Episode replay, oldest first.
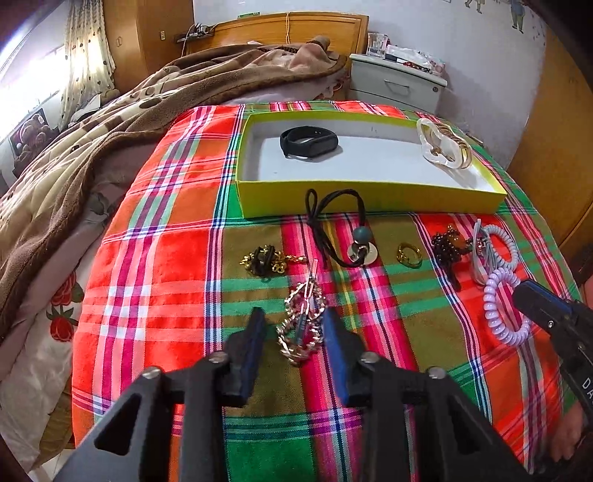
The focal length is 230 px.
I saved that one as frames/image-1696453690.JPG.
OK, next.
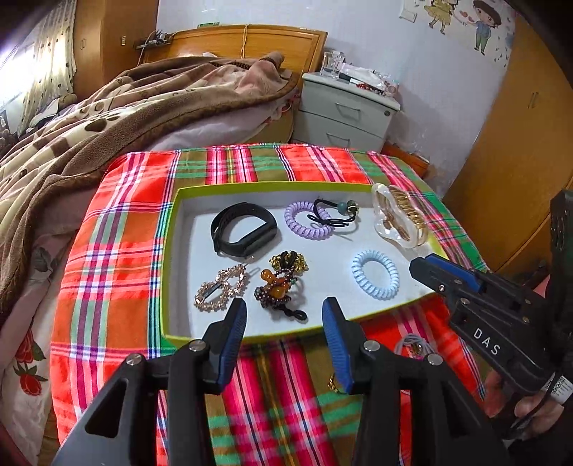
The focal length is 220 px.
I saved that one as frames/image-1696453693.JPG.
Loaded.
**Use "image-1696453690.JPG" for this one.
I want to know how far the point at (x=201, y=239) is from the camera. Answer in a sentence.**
The distance from the camera to the point at (x=201, y=239) is 15.6cm.

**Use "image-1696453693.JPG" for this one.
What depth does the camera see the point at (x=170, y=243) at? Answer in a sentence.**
The z-distance from the camera to the point at (x=170, y=243) is 16.6cm.

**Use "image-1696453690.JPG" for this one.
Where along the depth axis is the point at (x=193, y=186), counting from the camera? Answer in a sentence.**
The distance from the camera to the point at (x=193, y=186) comes out to 19.5cm.

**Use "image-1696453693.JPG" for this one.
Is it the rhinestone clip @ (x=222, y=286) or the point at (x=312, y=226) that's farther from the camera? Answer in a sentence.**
From the camera's viewpoint, the farther of the rhinestone clip @ (x=222, y=286) and the point at (x=312, y=226) is the point at (x=312, y=226).

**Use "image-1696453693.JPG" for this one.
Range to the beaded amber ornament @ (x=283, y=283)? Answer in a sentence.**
The photo places the beaded amber ornament @ (x=283, y=283) at a depth of 15.8cm.

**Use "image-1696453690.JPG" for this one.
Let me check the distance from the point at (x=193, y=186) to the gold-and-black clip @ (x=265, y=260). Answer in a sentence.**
distance from the point at (x=193, y=186) to the gold-and-black clip @ (x=265, y=260) is roughly 11.9cm

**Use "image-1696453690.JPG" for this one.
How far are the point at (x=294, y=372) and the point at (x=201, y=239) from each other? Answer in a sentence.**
The 3D distance between the point at (x=294, y=372) and the point at (x=201, y=239) comes to 11.1cm.

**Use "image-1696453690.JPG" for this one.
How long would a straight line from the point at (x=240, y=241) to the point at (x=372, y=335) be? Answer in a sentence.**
The segment joining the point at (x=240, y=241) and the point at (x=372, y=335) has a length of 10.6cm.

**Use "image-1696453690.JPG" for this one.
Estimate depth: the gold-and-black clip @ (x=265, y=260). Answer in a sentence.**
The estimated depth of the gold-and-black clip @ (x=265, y=260) from the camera is 13.8cm.

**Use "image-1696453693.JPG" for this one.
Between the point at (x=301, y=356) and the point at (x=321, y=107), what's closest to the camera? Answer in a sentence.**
Between the point at (x=301, y=356) and the point at (x=321, y=107), the one closer to the camera is the point at (x=301, y=356).

